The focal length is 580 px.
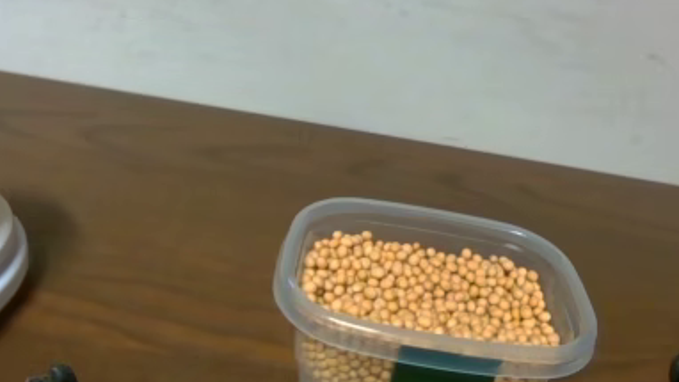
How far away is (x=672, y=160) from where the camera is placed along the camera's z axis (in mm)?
621

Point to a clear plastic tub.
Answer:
[434,331]

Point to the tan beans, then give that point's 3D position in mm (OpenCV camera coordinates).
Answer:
[427, 290], at (48, 54, 307)

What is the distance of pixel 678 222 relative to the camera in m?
0.539

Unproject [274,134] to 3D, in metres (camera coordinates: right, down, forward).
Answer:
(-0.064, -0.056, 0.582)

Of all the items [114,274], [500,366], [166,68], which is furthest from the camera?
[166,68]

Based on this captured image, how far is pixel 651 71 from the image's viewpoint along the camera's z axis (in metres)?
0.578

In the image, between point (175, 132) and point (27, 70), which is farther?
point (27, 70)

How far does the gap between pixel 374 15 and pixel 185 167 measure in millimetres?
234

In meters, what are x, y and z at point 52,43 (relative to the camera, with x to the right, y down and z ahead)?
(-0.287, -0.147, 0.596)

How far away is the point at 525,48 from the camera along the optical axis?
57.5 centimetres

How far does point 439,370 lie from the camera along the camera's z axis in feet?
0.841

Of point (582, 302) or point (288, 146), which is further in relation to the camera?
point (288, 146)

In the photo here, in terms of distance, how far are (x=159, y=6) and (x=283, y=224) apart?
0.908 feet

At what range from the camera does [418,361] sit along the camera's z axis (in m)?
0.248

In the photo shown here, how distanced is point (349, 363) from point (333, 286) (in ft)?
0.141

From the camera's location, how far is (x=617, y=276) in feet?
1.449

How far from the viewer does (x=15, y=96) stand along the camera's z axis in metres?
0.582

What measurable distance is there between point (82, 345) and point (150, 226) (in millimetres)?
120
